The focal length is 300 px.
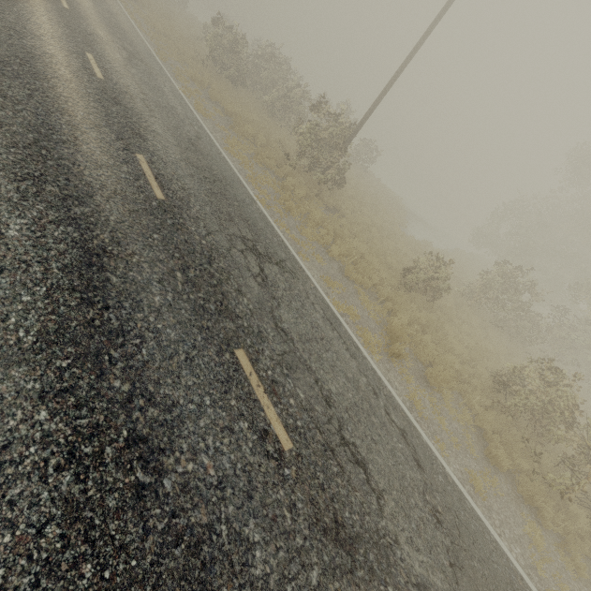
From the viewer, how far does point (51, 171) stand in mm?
5486

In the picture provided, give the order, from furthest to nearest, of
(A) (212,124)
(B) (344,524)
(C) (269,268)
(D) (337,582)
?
(A) (212,124) → (C) (269,268) → (B) (344,524) → (D) (337,582)

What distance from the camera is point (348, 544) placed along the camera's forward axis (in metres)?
3.99

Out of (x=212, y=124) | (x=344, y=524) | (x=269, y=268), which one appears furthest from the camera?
(x=212, y=124)

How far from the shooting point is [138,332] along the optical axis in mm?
4323

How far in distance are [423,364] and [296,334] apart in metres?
5.11

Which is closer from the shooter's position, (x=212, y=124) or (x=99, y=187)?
(x=99, y=187)

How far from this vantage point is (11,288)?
12.5 ft

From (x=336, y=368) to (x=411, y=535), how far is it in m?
2.93

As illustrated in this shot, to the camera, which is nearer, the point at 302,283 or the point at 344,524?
the point at 344,524

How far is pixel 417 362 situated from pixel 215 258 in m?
6.74

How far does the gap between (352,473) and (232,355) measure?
2704 millimetres

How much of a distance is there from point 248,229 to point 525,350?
17436mm

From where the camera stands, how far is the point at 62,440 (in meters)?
3.10

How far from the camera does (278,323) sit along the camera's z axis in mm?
6242

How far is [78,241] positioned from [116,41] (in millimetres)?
12853

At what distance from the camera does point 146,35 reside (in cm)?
1692

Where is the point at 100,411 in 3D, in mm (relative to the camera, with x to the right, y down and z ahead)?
(-2239, 1334, 3447)

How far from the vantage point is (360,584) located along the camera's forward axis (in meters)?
3.74

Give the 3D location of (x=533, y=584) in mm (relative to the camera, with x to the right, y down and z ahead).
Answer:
(4456, 5418, 5600)

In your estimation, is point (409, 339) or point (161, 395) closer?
point (161, 395)

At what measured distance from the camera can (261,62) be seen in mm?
22807

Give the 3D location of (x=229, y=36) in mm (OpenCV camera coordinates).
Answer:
(-3992, -15747, 18276)
